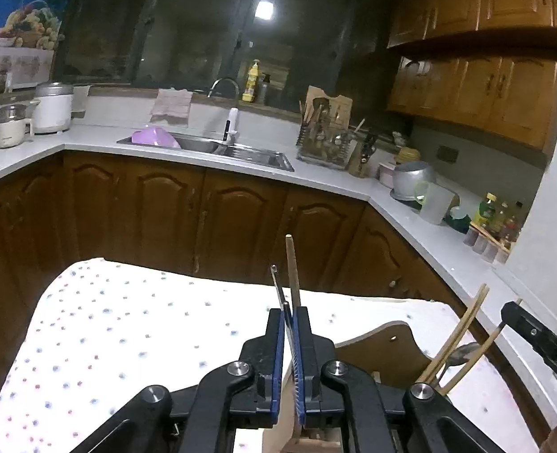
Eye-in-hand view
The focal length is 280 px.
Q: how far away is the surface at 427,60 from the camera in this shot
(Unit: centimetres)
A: 120.9 cm or so.
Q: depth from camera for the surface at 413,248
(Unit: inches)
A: Looks like 32.4 in.
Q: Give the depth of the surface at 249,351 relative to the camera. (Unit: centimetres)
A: The depth is 9.1 cm.
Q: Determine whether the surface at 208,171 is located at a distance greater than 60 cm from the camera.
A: yes
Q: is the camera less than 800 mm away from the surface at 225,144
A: no
